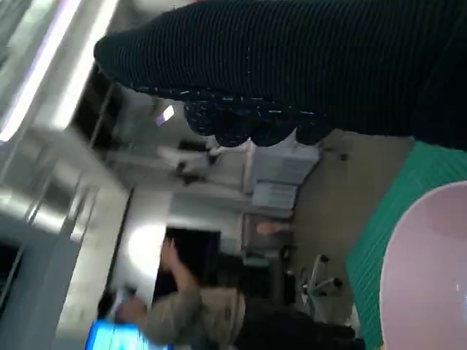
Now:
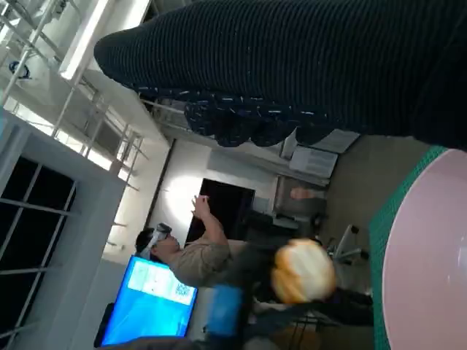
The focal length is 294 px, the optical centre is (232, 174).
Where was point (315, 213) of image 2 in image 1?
[283, 245]
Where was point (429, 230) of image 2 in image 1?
[424, 276]
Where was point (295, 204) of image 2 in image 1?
[263, 240]
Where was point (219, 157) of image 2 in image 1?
[181, 203]
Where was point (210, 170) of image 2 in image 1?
[173, 217]
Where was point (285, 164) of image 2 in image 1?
[248, 201]
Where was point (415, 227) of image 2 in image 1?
[409, 274]
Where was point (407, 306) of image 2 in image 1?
out of view
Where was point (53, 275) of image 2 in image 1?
out of view
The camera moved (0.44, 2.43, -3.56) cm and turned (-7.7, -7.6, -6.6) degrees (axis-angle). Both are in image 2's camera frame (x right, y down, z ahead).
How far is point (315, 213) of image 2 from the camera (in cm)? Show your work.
In image 1: (283, 245)
Lens distortion: small
With the camera's turn undone = (283, 245) rotated by (7.7, 7.6, 6.6) degrees = (316, 213)
Shift in x = 316 - 315 = 1 px, too small to triangulate
Estimated depth ≈ 395.1 cm
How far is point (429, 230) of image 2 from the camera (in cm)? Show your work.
In image 1: (424, 276)
Lens distortion: small
With the camera's turn undone = (424, 276) rotated by (7.7, 7.6, 6.6) degrees = (463, 266)
Shift in y = 266 - 230 = 36 px
Pixels from centre = 266 - 174 = 92 px
Depth = (focal length * move down - pixels from centre * move ahead) / shift = (294 * 2.43 - 92 * (-3.56)) / 36 = (714.42 - (-327.52)) / 36 = 1041.94 / 36 = 28.9 cm
